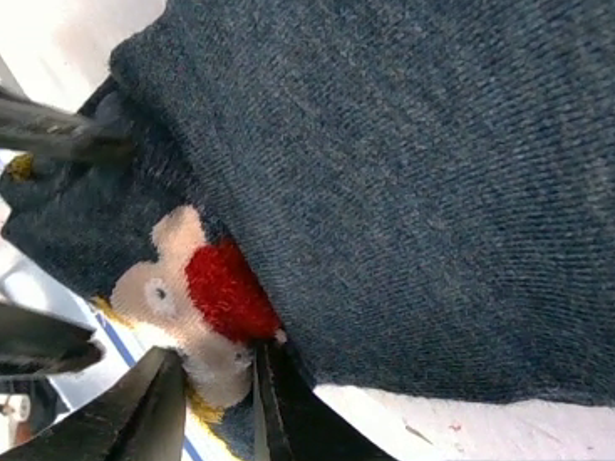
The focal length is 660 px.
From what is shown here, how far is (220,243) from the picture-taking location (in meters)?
0.121

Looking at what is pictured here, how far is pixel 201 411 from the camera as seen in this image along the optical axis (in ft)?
0.459

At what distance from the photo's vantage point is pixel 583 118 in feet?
0.218

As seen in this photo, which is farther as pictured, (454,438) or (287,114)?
(454,438)

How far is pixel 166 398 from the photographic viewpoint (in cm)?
11.8

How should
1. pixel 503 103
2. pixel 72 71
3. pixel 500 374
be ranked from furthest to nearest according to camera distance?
pixel 72 71, pixel 500 374, pixel 503 103

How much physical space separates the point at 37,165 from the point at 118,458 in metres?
0.068

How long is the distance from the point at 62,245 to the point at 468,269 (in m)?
0.078

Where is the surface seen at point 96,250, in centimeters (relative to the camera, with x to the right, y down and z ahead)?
(-4.1, 0.4, 12.4)

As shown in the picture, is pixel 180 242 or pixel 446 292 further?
pixel 180 242

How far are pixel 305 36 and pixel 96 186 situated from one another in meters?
0.054

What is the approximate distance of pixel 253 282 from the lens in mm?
123

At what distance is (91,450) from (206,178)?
53mm

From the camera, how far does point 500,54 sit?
70mm

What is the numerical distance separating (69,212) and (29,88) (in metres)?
0.107

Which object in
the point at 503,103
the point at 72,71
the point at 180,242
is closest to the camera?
the point at 503,103

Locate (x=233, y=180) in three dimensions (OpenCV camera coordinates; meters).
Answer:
(-0.013, -0.008, 0.111)

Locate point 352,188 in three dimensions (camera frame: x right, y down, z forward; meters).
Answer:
(0.006, -0.006, 0.094)

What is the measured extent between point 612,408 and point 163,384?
0.070 meters

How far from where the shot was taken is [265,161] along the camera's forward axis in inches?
4.06

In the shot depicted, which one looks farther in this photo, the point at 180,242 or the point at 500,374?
the point at 180,242

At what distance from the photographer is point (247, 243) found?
11.7 cm

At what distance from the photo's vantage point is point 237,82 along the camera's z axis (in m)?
0.099
